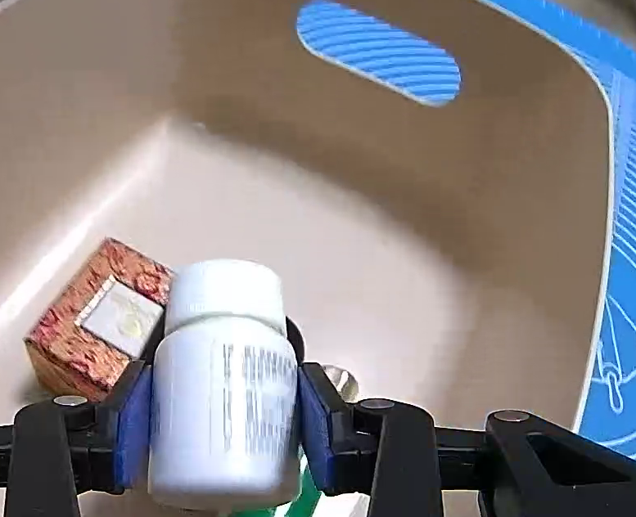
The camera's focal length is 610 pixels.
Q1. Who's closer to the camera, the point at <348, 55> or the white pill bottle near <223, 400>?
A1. The white pill bottle near <223, 400>.

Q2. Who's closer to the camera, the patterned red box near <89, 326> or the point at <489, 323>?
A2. The patterned red box near <89, 326>.

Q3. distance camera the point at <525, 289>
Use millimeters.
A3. Approx. 221 millimeters.

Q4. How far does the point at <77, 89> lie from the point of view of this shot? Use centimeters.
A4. Approx. 23.4 centimeters.

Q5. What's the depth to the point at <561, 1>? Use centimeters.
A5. Approx. 154.1 centimeters.

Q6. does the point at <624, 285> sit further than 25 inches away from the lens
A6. No.

